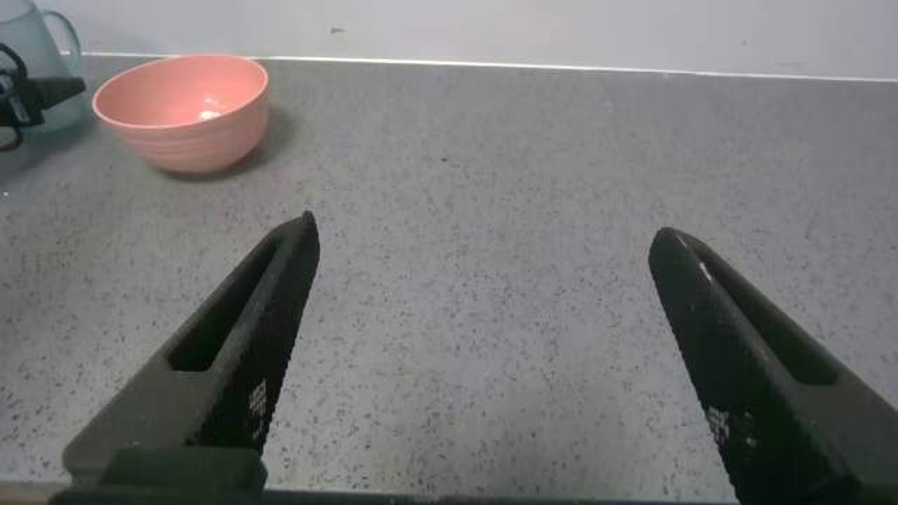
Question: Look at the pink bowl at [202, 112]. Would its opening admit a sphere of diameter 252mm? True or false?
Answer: False.

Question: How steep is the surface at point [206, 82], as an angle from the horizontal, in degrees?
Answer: 58 degrees.

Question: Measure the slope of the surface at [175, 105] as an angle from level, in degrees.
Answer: 57 degrees.

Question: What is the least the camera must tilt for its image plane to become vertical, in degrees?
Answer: 45 degrees.

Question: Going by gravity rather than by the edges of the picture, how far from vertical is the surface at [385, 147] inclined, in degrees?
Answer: 90 degrees.

